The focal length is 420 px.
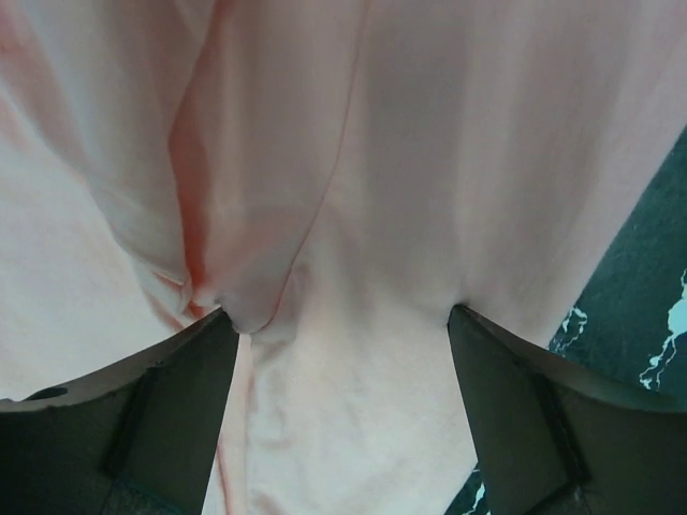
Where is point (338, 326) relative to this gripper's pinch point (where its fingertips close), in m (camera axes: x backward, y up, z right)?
(-0.002, -0.004, -0.002)

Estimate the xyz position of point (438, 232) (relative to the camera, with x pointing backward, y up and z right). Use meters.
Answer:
(-0.130, 0.009, 0.028)

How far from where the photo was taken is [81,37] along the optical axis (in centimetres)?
10.0

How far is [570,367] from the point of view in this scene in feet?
0.30

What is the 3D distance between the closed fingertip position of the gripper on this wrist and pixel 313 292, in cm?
1.5

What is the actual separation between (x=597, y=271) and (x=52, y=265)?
183mm

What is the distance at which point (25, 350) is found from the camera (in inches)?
6.45

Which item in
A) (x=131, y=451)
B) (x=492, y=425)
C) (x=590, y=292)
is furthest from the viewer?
(x=590, y=292)

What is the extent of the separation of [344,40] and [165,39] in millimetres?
44

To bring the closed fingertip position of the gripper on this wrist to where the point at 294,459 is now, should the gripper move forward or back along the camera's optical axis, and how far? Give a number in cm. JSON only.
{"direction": "forward", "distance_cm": 4.5}

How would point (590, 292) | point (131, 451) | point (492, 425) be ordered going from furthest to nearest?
point (590, 292), point (492, 425), point (131, 451)

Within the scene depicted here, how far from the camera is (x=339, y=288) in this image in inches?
5.58

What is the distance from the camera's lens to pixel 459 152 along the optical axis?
11.7 cm

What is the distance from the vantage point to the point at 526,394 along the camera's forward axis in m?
0.09

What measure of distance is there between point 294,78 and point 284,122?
1.2 centimetres

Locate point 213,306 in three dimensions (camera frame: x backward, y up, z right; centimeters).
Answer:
(-14.3, -1.5, -4.6)

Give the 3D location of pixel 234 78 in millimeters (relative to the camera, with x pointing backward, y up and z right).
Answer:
(-109, 48, -30)

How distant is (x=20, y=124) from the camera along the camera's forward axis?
117mm

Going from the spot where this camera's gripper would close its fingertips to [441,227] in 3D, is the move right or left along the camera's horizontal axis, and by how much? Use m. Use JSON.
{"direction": "right", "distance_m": 0.031}

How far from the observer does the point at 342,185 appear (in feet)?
0.40

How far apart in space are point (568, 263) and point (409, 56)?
8.2cm

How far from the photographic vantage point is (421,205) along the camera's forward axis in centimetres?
12.6

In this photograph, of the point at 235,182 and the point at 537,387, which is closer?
the point at 537,387

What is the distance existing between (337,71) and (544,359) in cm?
8.5

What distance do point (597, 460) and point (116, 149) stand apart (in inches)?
5.13

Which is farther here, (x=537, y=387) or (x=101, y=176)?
(x=101, y=176)
